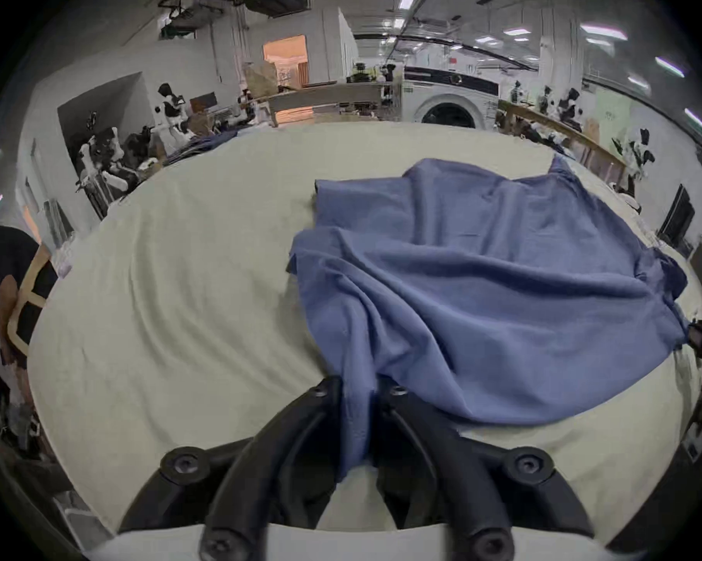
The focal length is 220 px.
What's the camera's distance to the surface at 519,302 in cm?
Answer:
Around 16.0 centimetres
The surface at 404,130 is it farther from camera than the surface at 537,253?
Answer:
Yes
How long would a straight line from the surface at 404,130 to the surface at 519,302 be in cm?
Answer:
Around 60.9 centimetres
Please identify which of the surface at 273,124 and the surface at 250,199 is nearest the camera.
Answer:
The surface at 250,199
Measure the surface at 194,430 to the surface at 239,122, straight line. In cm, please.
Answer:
Around 401.8 centimetres
